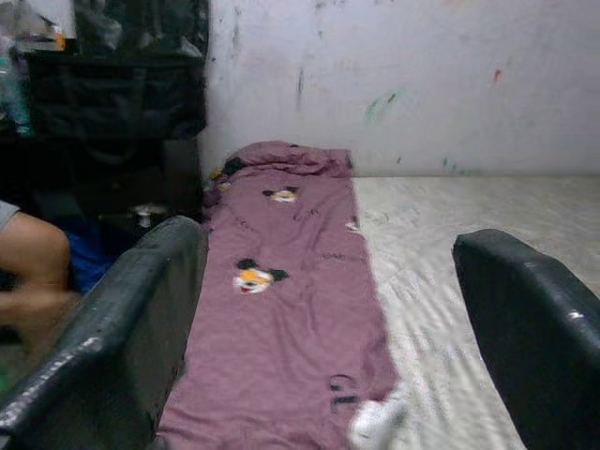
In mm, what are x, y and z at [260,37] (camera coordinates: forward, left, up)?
(1246, 133, 612)

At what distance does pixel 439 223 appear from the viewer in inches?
41.62

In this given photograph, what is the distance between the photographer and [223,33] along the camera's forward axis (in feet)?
4.063

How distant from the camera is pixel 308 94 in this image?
131.7 cm

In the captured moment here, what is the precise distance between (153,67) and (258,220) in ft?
1.557

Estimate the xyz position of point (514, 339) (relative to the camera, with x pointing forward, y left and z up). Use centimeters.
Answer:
(7.5, -4.3, -2.3)

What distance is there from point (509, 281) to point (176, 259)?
68 mm

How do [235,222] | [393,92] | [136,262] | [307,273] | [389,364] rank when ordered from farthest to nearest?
[393,92], [235,222], [307,273], [389,364], [136,262]

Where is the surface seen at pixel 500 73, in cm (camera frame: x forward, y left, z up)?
(127.8, -67.8, 50.5)

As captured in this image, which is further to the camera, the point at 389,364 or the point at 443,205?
the point at 443,205

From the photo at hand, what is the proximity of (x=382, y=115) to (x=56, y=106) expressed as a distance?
0.994 m

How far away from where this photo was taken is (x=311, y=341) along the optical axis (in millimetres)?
640

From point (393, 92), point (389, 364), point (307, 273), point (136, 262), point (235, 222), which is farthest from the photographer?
point (393, 92)

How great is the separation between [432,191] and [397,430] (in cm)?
91.6

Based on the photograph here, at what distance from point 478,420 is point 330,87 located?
1.089 metres

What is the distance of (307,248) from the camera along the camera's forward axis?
92.0cm

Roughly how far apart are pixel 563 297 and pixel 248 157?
1.318m

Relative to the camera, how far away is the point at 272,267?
0.852 meters

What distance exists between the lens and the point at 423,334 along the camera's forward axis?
0.671 m

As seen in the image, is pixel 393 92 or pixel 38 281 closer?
pixel 38 281

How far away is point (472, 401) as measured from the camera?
1.797ft

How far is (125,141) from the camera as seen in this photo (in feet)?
3.345

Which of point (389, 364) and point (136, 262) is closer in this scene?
point (136, 262)
